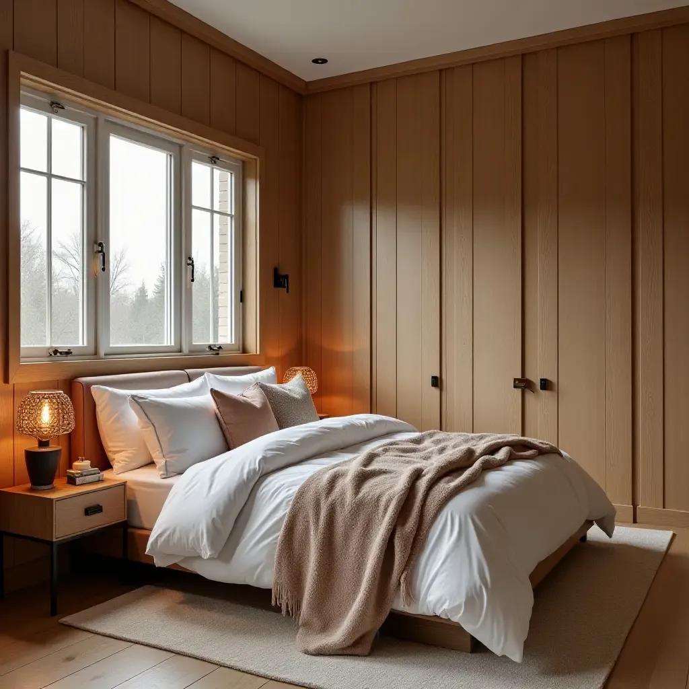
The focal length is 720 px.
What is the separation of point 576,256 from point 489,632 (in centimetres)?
284

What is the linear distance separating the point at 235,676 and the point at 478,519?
0.96 metres

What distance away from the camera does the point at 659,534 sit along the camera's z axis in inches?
159

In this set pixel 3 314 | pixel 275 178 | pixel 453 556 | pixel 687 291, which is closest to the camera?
pixel 453 556

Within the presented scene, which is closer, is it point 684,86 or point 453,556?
point 453,556

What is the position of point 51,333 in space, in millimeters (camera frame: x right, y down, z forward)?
(-1443, -55, 3568)

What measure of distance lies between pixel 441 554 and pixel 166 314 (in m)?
2.49

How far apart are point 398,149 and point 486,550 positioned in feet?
11.2

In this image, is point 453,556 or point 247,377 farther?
point 247,377

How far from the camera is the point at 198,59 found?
14.5ft

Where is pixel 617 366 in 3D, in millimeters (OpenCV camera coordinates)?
(1666, 134, 4426)

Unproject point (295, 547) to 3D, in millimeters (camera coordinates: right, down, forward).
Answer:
(-182, 756, 2701)

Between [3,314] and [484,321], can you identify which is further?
[484,321]

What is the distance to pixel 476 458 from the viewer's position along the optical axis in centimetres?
305

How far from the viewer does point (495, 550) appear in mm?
2451

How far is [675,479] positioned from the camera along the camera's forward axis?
4301 millimetres

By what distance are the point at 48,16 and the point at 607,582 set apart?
3700mm

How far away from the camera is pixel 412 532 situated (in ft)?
8.21

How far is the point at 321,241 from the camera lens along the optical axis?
17.9 ft

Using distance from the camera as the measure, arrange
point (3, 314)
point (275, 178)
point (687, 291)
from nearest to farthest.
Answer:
point (3, 314)
point (687, 291)
point (275, 178)

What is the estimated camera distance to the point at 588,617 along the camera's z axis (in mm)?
2865

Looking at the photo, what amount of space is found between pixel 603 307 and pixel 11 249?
3.33 meters

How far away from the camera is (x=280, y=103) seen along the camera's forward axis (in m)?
5.22
